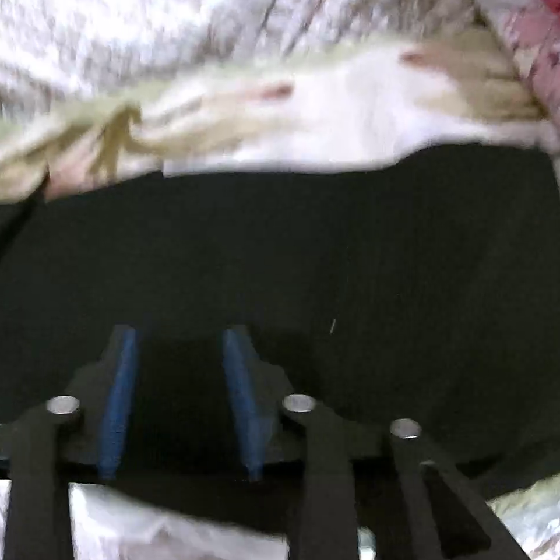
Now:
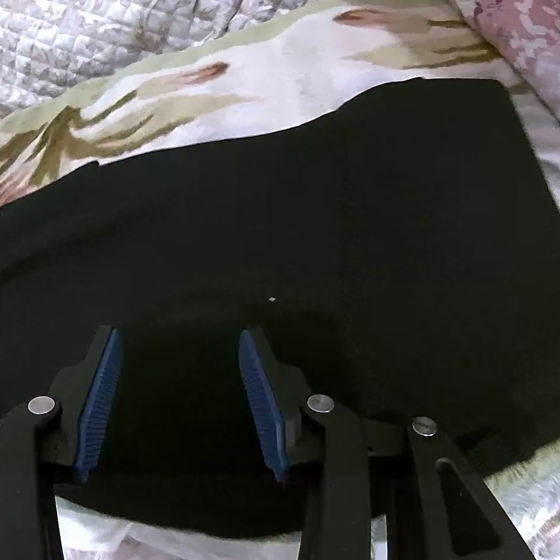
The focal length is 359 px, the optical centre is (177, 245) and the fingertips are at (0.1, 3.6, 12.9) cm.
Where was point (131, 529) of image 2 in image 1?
[166, 522]
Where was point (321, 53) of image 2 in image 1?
[385, 90]
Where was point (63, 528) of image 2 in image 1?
[87, 522]
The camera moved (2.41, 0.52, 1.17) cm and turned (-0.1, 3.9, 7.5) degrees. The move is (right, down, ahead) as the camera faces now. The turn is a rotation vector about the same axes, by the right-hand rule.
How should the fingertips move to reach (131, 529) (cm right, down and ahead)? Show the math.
In image 1: (166, 522)
Lens distortion: too large to triangulate
Estimated depth ≈ 12.7 cm
Right of the camera ≈ -2.2 cm
Down from the camera ≈ 13.2 cm
From the fingertips = (right, down, depth) - fingertips = (-2.2, 13.2, 12.7) - (0.1, 3.6, 12.9) = (-2.3, 9.6, -0.2) cm
Would closing now pinch that exact spot? no
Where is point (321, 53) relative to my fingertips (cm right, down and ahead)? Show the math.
In image 1: (385, 90)
Lens distortion: too large to triangulate
Estimated depth ≈ 24.7 cm
Right of the camera ≈ 11.8 cm
Down from the camera ≈ -15.8 cm
From the fingertips = (right, down, depth) - fingertips = (11.8, -15.8, 24.7) - (0.1, 3.6, 12.9) = (11.7, -19.4, 11.8) cm
Would closing now pinch that exact spot? no
